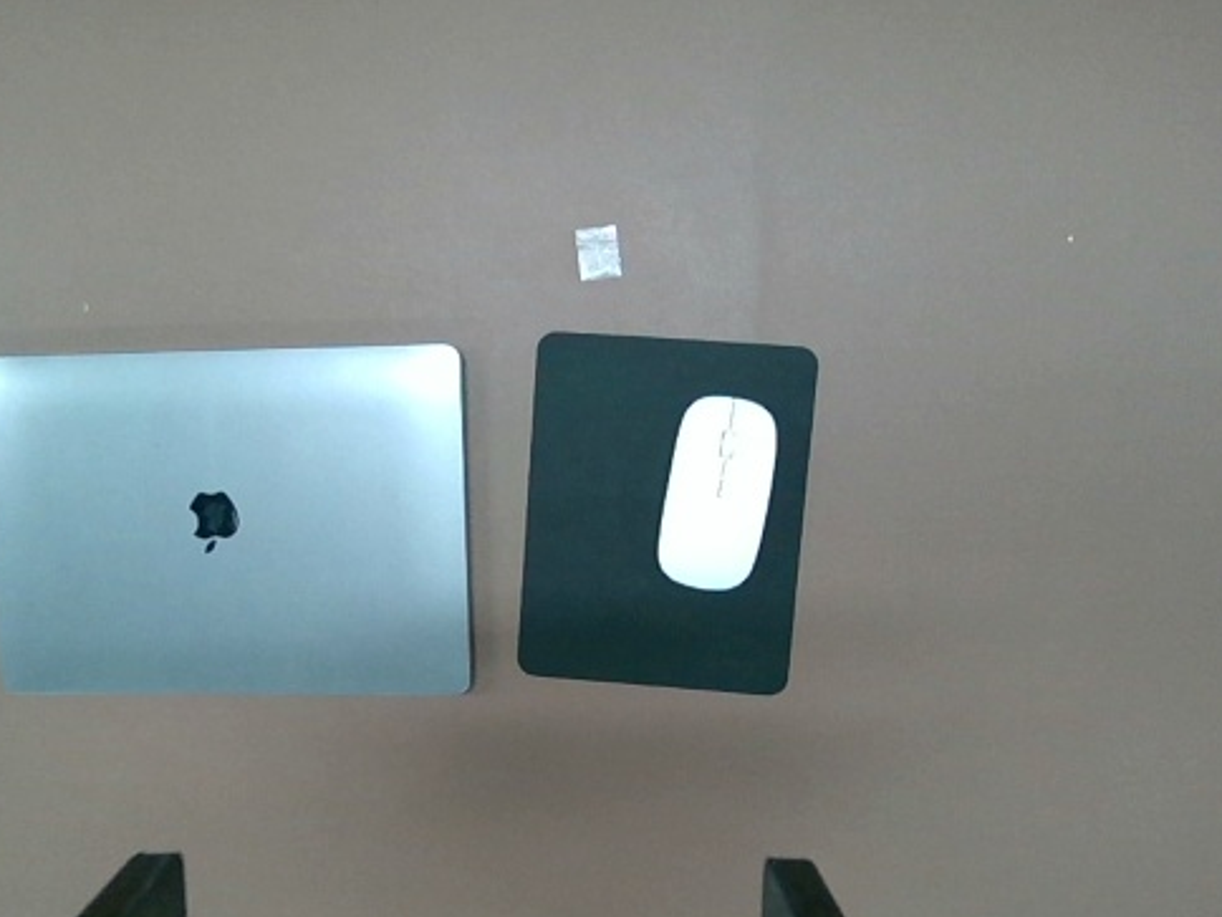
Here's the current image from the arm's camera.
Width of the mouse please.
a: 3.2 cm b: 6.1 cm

b

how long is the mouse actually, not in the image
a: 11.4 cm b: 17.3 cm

a

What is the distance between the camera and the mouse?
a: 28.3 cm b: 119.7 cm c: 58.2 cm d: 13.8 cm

c

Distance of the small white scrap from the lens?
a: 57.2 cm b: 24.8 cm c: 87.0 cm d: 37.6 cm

a

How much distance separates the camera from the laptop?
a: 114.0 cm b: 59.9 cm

b

